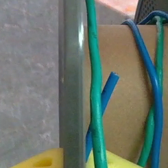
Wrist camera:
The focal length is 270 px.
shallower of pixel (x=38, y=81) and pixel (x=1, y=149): Pixel (x=1, y=149)
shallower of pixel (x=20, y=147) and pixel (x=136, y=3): Pixel (x=20, y=147)
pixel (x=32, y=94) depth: 22.5 in
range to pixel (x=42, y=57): 23.6 in
